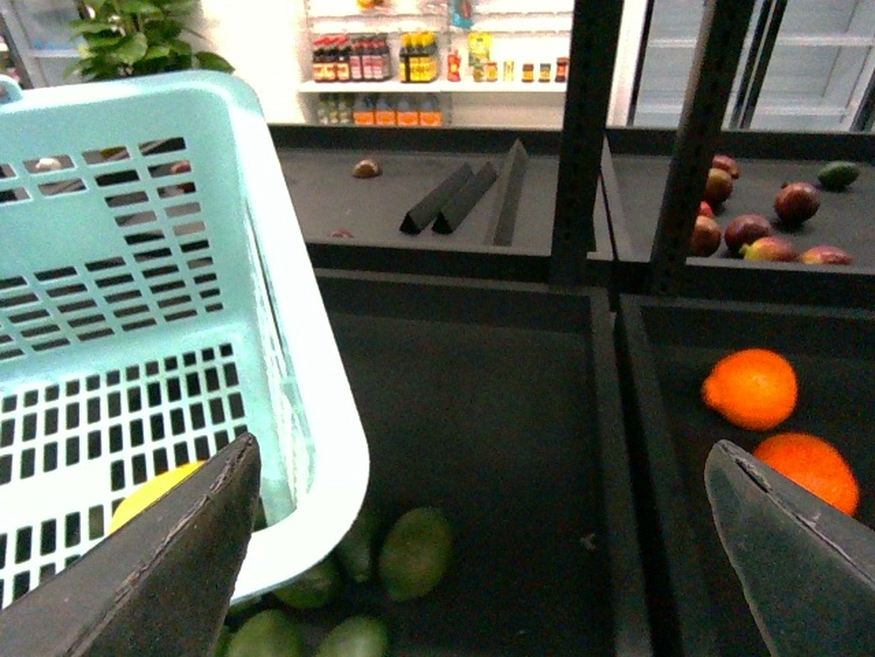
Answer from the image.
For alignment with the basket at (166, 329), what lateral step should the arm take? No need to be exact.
22 centimetres to the left

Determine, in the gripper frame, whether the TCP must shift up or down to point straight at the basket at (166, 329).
down

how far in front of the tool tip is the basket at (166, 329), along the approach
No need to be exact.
28 centimetres

